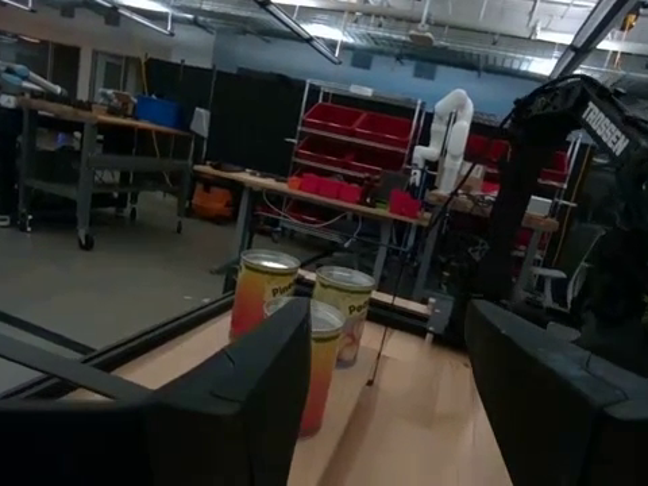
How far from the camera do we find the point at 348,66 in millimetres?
4901

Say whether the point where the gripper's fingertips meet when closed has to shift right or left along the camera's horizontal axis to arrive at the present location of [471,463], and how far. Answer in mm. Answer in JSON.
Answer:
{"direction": "right", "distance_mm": 134}

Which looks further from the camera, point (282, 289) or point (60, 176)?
point (60, 176)

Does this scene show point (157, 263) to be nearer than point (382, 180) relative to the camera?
No

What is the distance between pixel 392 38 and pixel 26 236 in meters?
3.84

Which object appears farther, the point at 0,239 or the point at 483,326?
the point at 0,239

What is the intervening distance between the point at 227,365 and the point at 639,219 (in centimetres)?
45.0

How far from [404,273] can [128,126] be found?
8.318ft

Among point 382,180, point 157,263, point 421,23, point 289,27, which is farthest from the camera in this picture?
point 289,27

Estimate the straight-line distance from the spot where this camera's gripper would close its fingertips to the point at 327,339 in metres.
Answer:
0.25

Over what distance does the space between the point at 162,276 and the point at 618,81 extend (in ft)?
14.37

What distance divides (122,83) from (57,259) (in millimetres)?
2837

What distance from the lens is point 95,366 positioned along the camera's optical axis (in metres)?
0.47

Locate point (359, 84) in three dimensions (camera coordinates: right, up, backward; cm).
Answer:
(40.8, 178.4, -491.3)

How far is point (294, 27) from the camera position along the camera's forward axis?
4768 mm

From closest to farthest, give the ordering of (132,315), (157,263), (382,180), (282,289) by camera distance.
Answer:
(282,289), (132,315), (382,180), (157,263)

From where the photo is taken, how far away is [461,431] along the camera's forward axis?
48.9cm

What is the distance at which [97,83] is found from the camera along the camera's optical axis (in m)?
5.09

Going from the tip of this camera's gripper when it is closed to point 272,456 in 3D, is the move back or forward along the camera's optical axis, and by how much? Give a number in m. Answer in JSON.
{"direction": "back", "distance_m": 0.036}

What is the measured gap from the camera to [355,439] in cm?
44.3

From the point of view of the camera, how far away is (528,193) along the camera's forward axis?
0.64 metres

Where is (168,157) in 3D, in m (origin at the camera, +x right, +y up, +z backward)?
(-1.418, 0.784, -4.112)

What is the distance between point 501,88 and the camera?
4.55m

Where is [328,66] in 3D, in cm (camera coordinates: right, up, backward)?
(6.0, 199.0, -495.6)

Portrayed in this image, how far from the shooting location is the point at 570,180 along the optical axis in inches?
140.26

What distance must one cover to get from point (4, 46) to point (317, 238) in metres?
4.06

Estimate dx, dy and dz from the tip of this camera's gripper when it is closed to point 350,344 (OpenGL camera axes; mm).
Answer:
(12, -94, -379)
